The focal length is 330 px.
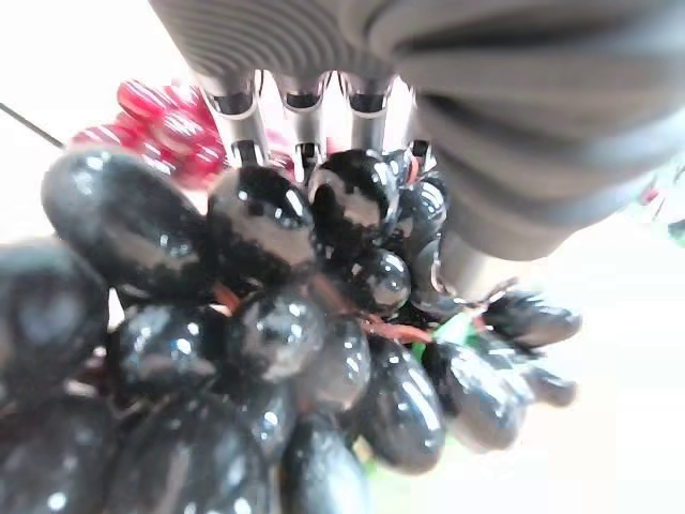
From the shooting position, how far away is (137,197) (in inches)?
3.23

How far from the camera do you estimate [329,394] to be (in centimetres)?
9.6

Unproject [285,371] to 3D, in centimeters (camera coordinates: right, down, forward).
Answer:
(-1.6, 2.4, 8.5)

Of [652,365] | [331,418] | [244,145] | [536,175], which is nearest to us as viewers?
[536,175]

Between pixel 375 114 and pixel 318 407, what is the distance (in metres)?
0.110

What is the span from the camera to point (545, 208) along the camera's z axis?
66 millimetres

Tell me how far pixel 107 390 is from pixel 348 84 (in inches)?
4.64

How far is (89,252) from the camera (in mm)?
78

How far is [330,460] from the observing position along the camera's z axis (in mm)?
86

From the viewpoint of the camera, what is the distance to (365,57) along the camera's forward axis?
0.258 feet

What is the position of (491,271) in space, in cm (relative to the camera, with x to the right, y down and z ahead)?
(3.9, -0.1, 9.1)

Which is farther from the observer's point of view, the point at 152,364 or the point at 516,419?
the point at 516,419

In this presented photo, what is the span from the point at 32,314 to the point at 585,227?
0.113m

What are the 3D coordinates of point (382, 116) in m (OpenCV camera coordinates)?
(0.013, -0.065, 0.136)

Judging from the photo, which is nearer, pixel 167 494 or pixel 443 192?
pixel 167 494

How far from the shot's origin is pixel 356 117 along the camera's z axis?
13.5 centimetres

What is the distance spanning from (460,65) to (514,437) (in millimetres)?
114

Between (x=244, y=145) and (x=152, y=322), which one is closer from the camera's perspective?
(x=152, y=322)

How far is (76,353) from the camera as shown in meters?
0.072

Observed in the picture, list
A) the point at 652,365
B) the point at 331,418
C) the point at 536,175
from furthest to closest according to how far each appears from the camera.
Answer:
the point at 652,365 → the point at 331,418 → the point at 536,175

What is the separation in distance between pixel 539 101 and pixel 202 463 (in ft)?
0.277

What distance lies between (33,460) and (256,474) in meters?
0.039

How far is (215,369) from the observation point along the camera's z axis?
0.279 feet
